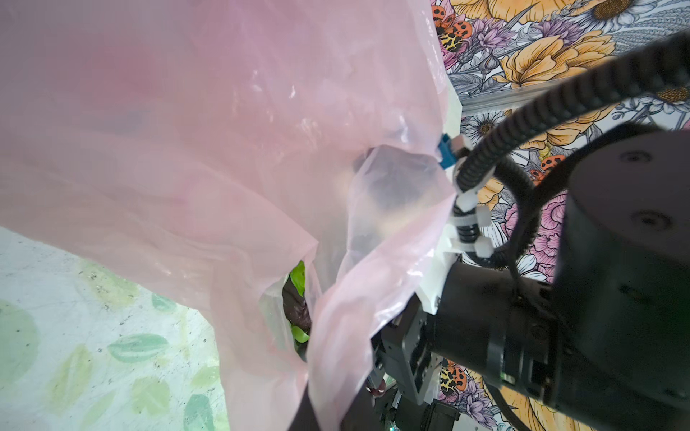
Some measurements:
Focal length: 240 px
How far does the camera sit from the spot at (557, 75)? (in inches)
Approx. 25.4 in
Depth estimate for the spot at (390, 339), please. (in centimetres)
Approx. 12.4 cm
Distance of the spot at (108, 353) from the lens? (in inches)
Approx. 6.8 in
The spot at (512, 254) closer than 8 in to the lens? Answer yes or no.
Yes
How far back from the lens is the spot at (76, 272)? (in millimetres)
Approx. 159 mm
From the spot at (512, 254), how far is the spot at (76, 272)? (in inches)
Approx. 10.2 in
